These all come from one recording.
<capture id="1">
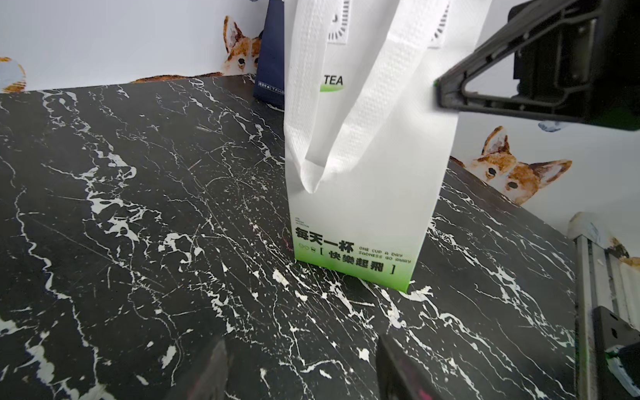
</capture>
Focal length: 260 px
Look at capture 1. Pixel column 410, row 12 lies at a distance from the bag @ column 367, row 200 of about 116 millimetres.
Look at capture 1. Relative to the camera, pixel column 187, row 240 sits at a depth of 258 millimetres.
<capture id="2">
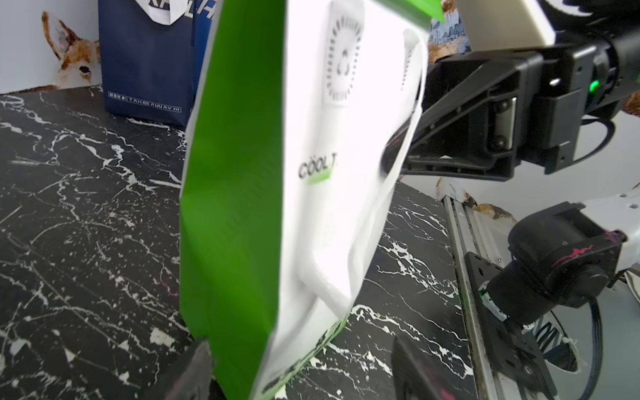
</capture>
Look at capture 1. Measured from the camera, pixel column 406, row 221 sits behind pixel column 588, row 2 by 78 millimetres.
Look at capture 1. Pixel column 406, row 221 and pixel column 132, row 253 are 246 millimetres apart.
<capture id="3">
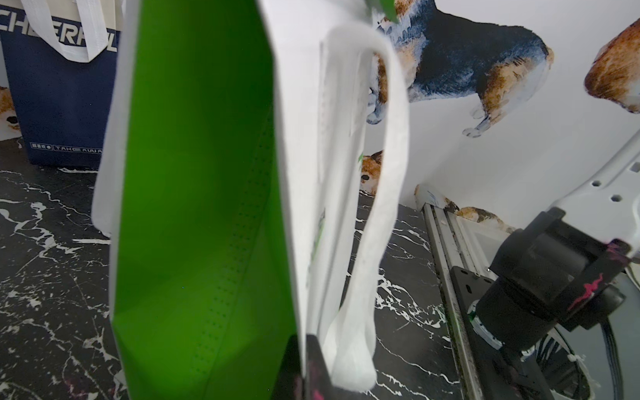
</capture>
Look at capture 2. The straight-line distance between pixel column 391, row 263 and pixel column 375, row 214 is 257 millimetres.
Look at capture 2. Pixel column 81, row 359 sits 170 millimetres from the camera.
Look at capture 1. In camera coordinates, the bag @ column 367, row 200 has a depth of 208 millimetres.
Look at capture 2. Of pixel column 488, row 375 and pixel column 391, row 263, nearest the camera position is pixel column 488, row 375.
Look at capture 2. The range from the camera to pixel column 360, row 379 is 237 millimetres.
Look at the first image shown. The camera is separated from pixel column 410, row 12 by 143 millimetres.
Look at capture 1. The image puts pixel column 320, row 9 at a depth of 150 millimetres.
